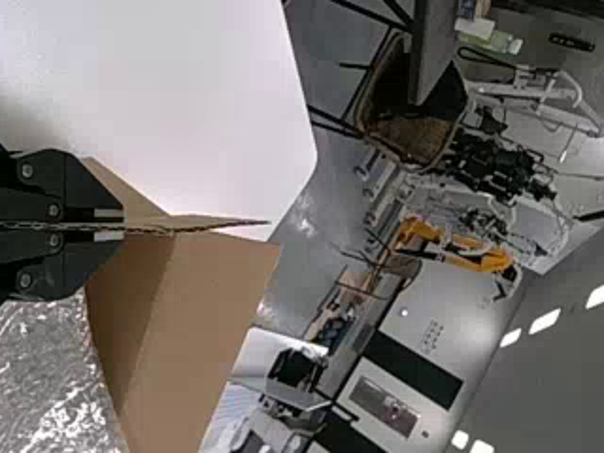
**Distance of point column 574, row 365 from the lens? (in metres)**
4.708 metres

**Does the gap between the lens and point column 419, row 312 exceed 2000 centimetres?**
No

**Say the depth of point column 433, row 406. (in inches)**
339.5 inches

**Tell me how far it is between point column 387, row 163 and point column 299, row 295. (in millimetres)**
1518 millimetres

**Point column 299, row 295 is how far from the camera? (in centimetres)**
375.7 centimetres

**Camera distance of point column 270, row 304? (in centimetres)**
326.9 centimetres

